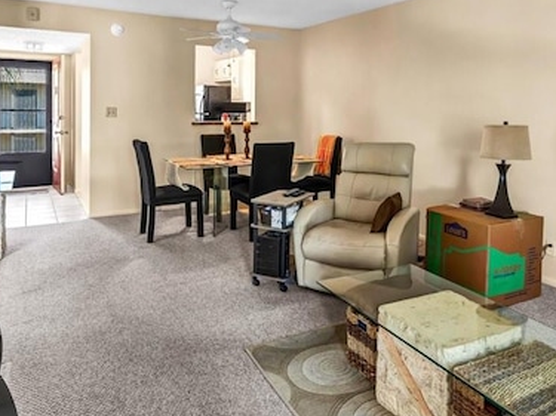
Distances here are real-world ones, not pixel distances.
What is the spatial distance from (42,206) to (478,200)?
569cm

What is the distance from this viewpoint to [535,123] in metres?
3.92

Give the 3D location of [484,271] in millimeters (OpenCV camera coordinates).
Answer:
(1378, 426, 3405)

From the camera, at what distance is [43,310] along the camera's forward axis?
11.5 ft

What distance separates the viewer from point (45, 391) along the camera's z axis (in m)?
2.46

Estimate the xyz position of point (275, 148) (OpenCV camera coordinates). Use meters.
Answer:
(-0.02, -0.56, 5.09)

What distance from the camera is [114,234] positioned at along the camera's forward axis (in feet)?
18.3

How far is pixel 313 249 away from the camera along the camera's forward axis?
3602 millimetres

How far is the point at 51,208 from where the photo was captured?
281 inches

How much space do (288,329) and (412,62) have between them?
3289 millimetres

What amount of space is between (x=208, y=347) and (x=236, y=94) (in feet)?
18.6

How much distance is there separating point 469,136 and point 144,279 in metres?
2.97

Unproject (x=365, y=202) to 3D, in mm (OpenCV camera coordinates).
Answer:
(668, -42, 3968)

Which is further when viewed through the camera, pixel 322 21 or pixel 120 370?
pixel 322 21

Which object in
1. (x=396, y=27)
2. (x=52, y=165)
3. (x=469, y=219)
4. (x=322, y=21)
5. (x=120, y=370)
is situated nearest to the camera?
(x=120, y=370)

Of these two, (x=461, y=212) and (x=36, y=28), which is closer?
(x=461, y=212)

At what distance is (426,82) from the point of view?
505cm

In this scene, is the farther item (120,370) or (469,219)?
(469,219)

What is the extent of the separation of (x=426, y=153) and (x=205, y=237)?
234 cm

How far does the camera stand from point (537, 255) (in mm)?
3609

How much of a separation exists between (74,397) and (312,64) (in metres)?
5.59

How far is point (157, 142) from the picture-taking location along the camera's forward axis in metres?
6.72

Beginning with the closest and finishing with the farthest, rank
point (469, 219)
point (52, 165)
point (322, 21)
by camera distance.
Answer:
point (469, 219) → point (322, 21) → point (52, 165)
